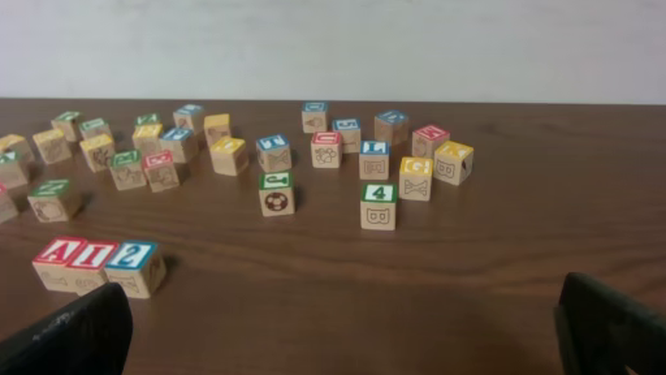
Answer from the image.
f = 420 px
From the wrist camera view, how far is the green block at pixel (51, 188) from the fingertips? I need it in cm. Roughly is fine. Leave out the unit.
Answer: 41
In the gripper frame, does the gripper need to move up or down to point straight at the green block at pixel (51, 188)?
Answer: down
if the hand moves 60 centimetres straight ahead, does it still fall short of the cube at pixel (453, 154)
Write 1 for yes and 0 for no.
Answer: 0
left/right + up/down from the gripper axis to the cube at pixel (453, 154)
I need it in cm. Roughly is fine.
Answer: right 11, down 9
